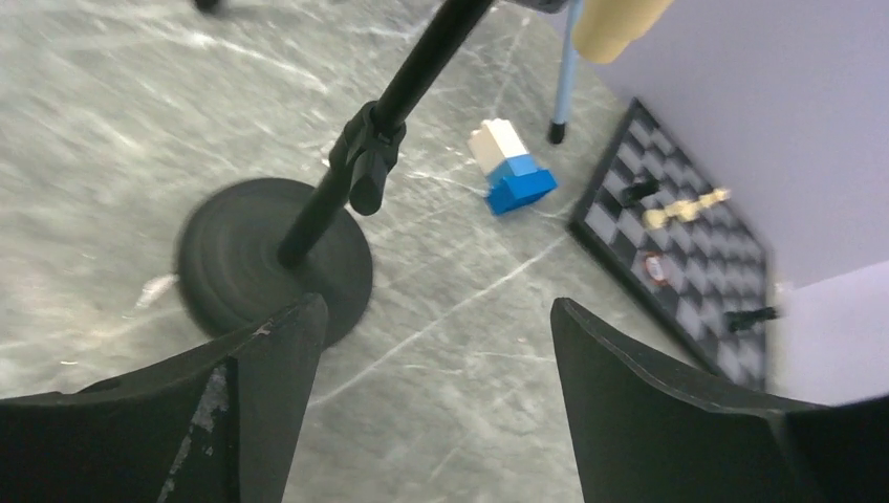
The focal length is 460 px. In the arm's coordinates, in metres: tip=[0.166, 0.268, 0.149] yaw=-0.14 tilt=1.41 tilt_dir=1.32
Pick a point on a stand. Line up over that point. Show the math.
Stand: at (273, 243)
Going straight down, the gripper lands at: (303, 390)
Error right in the image ≈ -0.035 m
Error up in the image ≈ 0.078 m
Image right, in the arm's axes = (cos(yaw), sin(yaw)) = (cos(-0.14), sin(-0.14)) = (0.990, -0.140)
Image up, in the arm's axes = (-sin(yaw), cos(yaw)) = (0.140, 0.990)
Move = error right × image right + error up × image up = -0.035 × (0.990, -0.140) + 0.078 × (0.140, 0.990) = (-0.024, 0.082) m
Target = tip + move = (0.166, 0.268) + (-0.024, 0.082) = (0.142, 0.350) m
Length of the move = √((-0.024)² + 0.082²) = 0.085 m
Lined up already (within 0.02 m)? 0.085 ≥ 0.02, so no
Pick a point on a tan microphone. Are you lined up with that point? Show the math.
Tan microphone: at (615, 21)
Going straight down, the gripper lands at: (303, 390)
Error right in the image ≈ 0.048 m
Error up in the image ≈ 0.114 m
Image right, in the arm's axes = (cos(yaw), sin(yaw)) = (cos(-0.14), sin(-0.14)) = (0.990, -0.140)
Image up, in the arm's axes = (-sin(yaw), cos(yaw)) = (0.140, 0.990)
Move = error right × image right + error up × image up = 0.048 × (0.990, -0.140) + 0.114 × (0.140, 0.990) = (0.063, 0.106) m
Target = tip + move = (0.166, 0.268) + (0.063, 0.106) = (0.229, 0.374) m
Length of the move = √(0.063² + 0.106²) = 0.123 m
Lined up (within 0.02 m)? 0.123 ≥ 0.02, so no
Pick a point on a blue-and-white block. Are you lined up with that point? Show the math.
Blue-and-white block: at (520, 180)
Going straight down, the gripper lands at: (303, 390)
Error right in the image ≈ 0.150 m
Error up in the image ≈ 0.191 m
Image right, in the arm's axes = (cos(yaw), sin(yaw)) = (cos(-0.14), sin(-0.14)) = (0.990, -0.140)
Image up, in the arm's axes = (-sin(yaw), cos(yaw)) = (0.140, 0.990)
Move = error right × image right + error up × image up = 0.150 × (0.990, -0.140) + 0.191 × (0.140, 0.990) = (0.175, 0.168) m
Target = tip + move = (0.166, 0.268) + (0.175, 0.168) = (0.341, 0.436) m
Length of the move = √(0.175² + 0.168²) = 0.243 m
Lined up (within 0.02 m)? 0.243 ≥ 0.02, so no
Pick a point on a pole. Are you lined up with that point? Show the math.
Pole: at (430, 47)
Going straight down, the gripper lands at: (303, 390)
Error right in the image ≈ -0.025 m (as if seen from straight overhead; perspective puts the point's pixel right of the landing spot)
Error up in the image ≈ 0.069 m
Image right, in the arm's axes = (cos(yaw), sin(yaw)) = (cos(-0.14), sin(-0.14)) = (0.990, -0.140)
Image up, in the arm's axes = (-sin(yaw), cos(yaw)) = (0.140, 0.990)
Move = error right × image right + error up × image up = -0.025 × (0.990, -0.140) + 0.069 × (0.140, 0.990) = (-0.015, 0.072) m
Target = tip + move = (0.166, 0.268) + (-0.015, 0.072) = (0.151, 0.340) m
Length of the move = √((-0.015)² + 0.072²) = 0.074 m
Lined up (within 0.02 m)? 0.074 ≥ 0.02, so no
